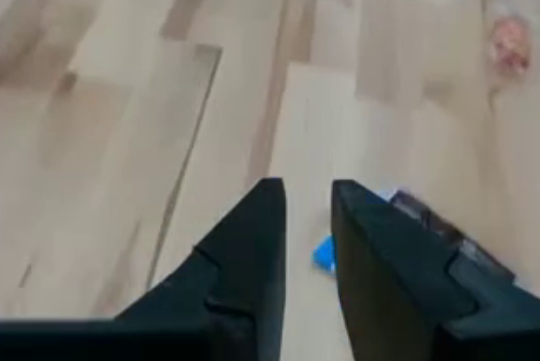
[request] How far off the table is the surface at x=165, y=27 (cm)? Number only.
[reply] 0.0
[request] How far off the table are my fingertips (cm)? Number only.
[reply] 16.0
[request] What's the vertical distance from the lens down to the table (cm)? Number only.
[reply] 25.3
